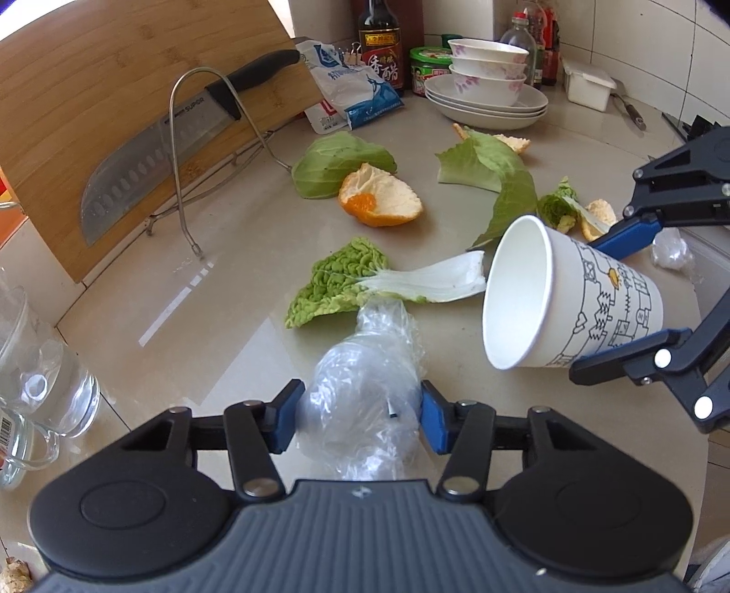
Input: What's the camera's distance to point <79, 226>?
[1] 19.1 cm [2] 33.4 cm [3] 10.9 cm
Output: [1]
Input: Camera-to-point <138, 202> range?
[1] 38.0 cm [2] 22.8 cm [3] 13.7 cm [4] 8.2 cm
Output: [2]
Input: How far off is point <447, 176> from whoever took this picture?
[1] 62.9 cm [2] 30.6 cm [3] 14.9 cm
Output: [2]
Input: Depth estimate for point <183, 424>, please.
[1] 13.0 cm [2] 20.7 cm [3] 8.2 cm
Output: [3]
